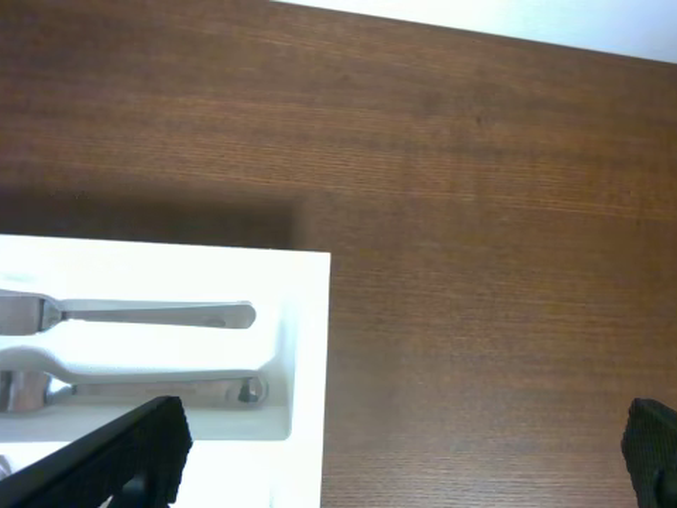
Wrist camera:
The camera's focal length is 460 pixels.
| the fork at (x=2, y=315) lateral displacement (centimeters) | 26.1 left |
| gripper advance to level with the fork at (x=2, y=315) (centimeters) | 17.7 |
